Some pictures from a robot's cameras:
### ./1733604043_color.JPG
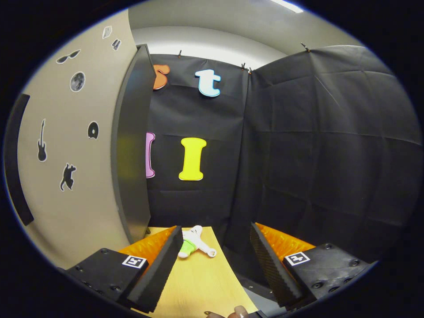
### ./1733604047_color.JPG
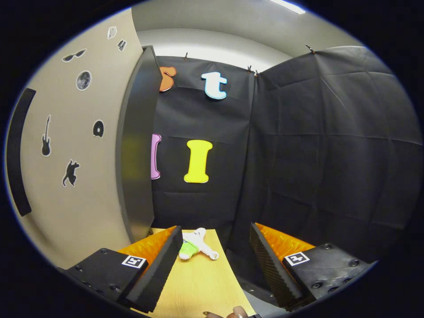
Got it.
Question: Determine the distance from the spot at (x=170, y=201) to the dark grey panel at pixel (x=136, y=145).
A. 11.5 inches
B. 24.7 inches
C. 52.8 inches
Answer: B

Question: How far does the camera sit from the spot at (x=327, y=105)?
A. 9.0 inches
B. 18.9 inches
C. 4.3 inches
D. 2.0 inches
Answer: B

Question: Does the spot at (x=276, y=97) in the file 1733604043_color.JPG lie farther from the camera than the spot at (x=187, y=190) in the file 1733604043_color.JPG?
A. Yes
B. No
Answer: B

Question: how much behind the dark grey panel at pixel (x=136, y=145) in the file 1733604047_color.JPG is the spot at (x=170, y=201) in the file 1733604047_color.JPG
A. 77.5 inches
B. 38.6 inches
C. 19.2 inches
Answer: C

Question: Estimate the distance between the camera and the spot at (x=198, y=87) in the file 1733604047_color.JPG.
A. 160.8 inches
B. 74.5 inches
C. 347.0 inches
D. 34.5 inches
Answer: D

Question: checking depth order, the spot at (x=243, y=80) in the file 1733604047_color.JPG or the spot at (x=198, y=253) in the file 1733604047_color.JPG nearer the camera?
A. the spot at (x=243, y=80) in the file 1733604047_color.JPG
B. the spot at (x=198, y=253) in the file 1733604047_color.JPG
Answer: B

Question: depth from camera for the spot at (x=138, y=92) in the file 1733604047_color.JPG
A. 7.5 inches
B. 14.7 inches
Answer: B

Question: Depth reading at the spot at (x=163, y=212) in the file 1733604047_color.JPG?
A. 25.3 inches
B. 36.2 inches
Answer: B

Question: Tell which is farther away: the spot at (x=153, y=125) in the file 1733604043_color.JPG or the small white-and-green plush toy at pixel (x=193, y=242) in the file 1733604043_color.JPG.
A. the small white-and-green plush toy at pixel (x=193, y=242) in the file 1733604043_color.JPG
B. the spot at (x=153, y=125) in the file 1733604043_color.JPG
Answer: B

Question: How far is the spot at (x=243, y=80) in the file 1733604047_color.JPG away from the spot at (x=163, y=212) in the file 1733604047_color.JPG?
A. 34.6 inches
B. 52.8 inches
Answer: B

